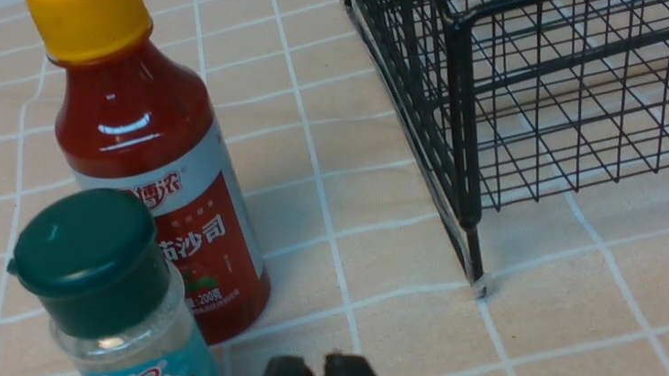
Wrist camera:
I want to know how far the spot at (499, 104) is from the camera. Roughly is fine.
Approx. 37cm.
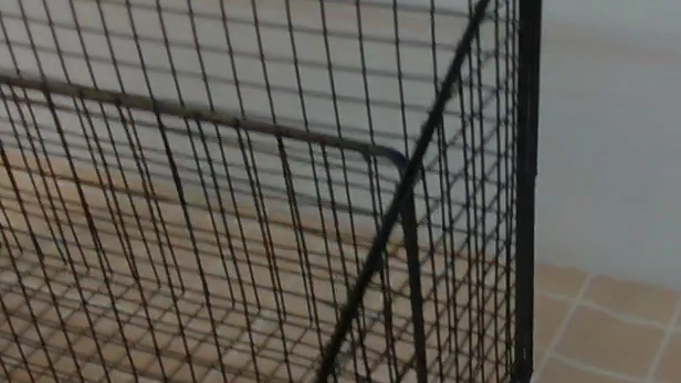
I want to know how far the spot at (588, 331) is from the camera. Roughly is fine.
Approx. 50cm.
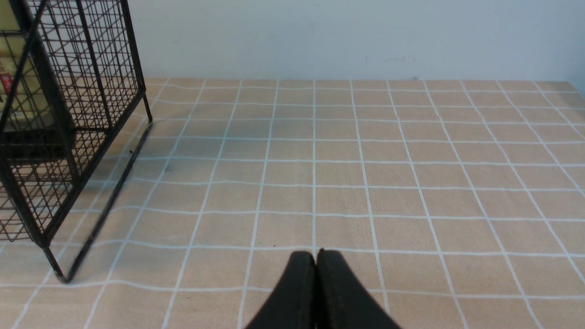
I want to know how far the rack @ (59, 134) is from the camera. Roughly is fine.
Approx. 34cm.
